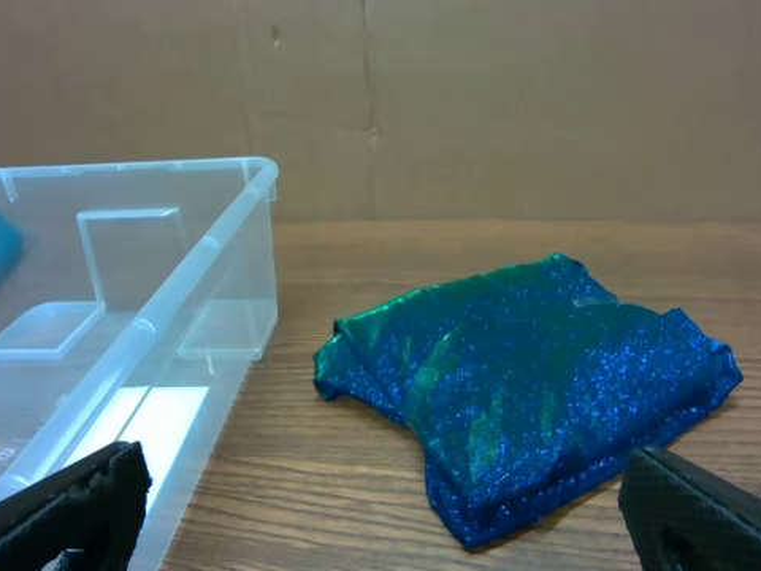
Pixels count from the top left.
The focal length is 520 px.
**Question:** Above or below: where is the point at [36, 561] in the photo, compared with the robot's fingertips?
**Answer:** The point at [36, 561] appears below the robot's fingertips in the photo.

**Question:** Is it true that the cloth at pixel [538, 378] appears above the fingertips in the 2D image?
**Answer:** Yes.

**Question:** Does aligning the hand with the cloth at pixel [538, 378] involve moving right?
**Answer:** Yes

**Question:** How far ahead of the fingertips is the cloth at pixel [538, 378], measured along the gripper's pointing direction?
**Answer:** 18.2 centimetres along the approach axis.

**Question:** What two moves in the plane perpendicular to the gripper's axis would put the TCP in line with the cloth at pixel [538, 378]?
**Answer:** You'd move 9.0 centimetres to the right and 10.6 centimetres down.

